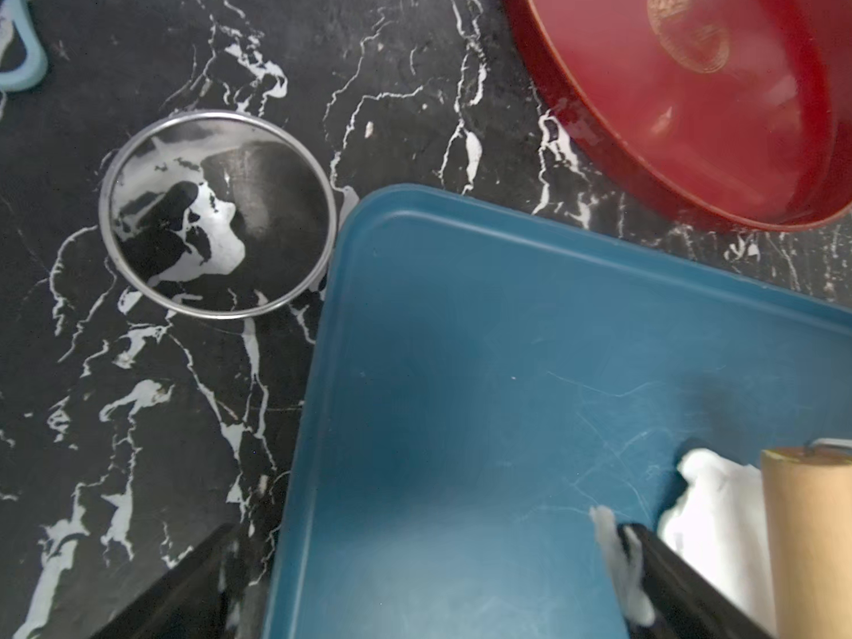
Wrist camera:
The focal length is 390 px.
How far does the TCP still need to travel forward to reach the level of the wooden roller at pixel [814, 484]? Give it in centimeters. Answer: 5.1
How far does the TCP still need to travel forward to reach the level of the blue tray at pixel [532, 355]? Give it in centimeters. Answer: 9.6
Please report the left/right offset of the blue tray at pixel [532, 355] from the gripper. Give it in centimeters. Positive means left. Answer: -4.7
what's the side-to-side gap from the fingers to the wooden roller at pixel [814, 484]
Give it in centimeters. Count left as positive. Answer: -15.6
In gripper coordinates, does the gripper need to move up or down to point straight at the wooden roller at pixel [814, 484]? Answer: down
